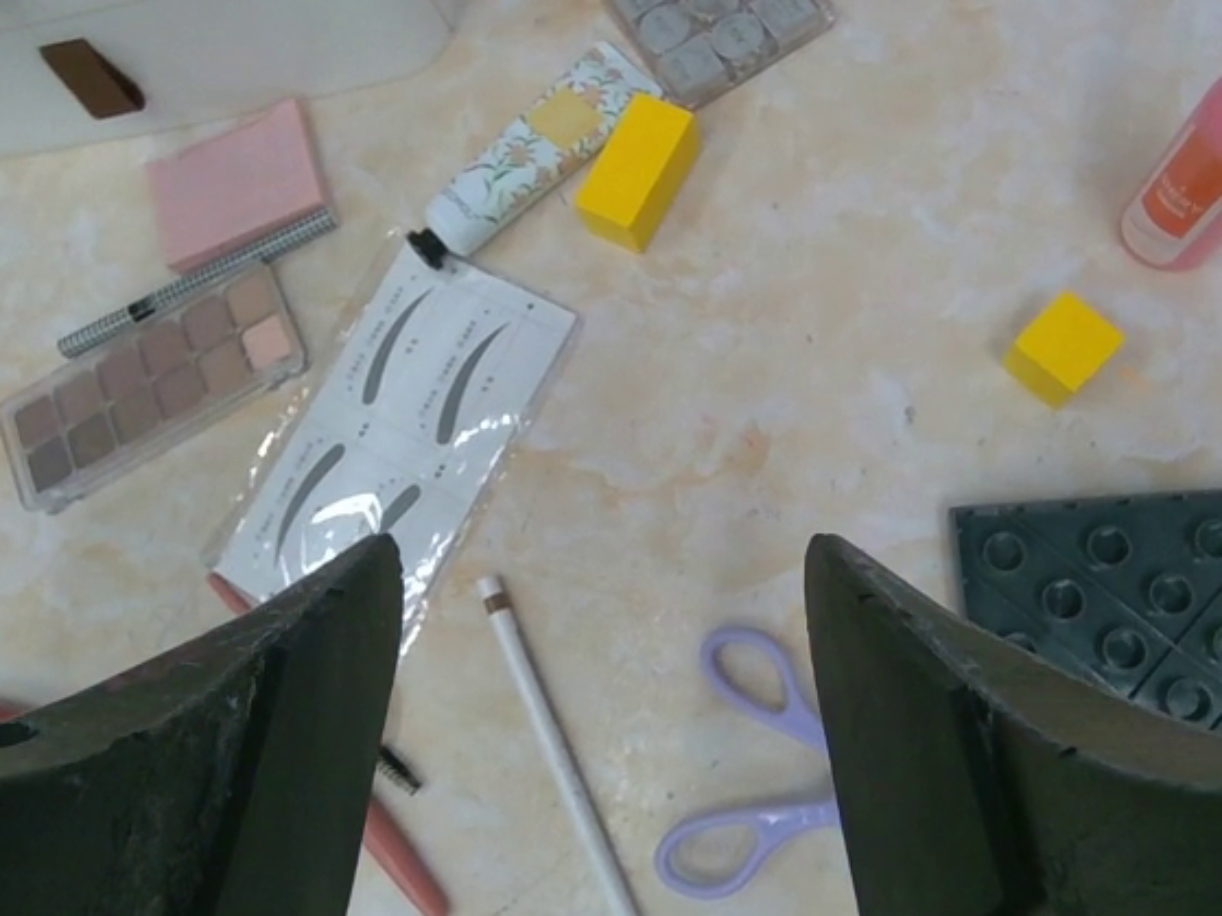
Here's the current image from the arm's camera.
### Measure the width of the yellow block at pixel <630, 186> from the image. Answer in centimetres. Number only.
3.1

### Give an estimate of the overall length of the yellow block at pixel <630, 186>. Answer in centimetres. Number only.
5.5

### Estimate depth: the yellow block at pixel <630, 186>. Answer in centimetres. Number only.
34.4

